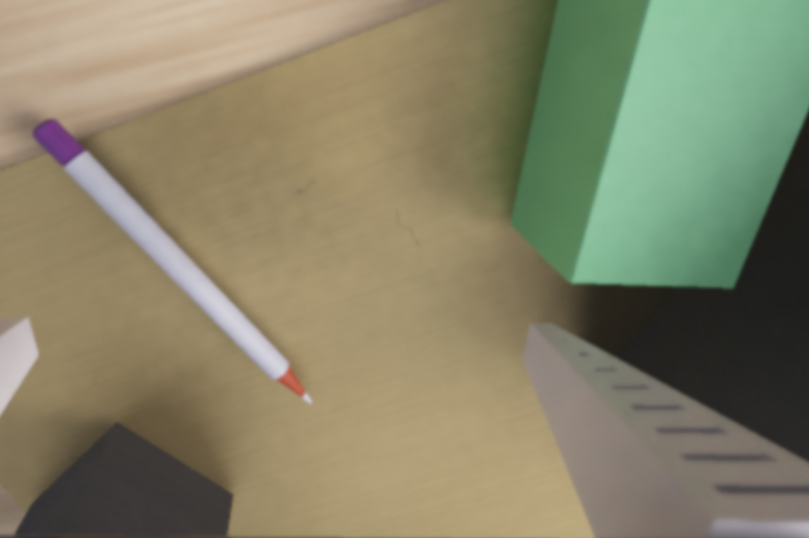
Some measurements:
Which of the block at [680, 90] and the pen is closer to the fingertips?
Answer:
pen
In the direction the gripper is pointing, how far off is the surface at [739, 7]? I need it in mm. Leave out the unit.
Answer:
12
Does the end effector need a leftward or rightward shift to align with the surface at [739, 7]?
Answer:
right
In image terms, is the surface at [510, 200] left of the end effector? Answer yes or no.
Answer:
No
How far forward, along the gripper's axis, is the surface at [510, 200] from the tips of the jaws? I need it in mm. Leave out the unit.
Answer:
46
